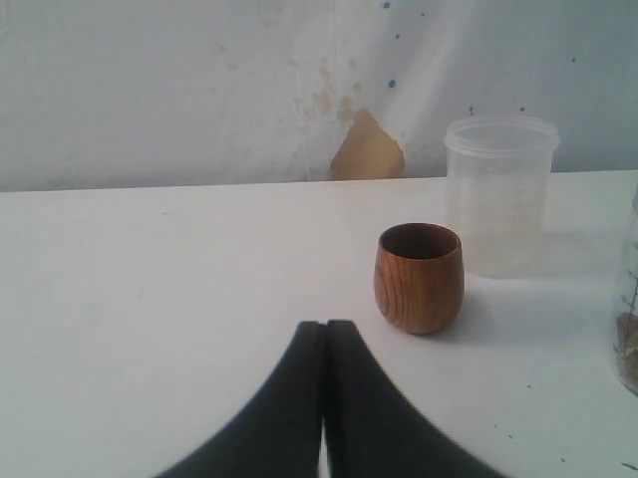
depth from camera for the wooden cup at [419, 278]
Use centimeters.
about 38.4 cm

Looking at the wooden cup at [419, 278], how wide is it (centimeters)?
about 7.3 cm

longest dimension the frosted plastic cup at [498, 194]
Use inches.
about 6.6 in

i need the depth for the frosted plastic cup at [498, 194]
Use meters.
about 0.463 m

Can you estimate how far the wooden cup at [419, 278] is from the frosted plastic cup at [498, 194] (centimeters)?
about 13.9 cm

